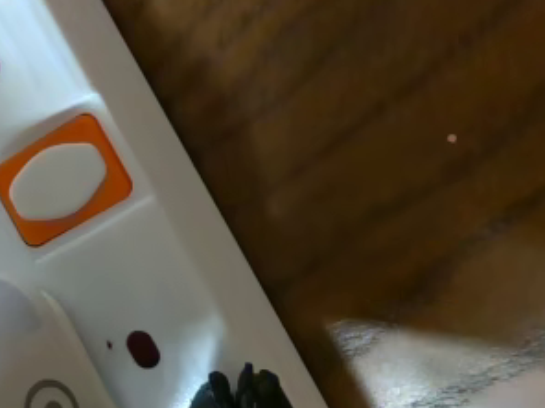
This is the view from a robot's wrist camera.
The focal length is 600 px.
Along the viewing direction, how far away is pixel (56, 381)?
8.0 centimeters
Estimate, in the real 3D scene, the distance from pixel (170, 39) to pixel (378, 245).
5.2 centimeters
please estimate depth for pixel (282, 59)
10.2 centimeters
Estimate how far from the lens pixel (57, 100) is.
9.6 centimeters
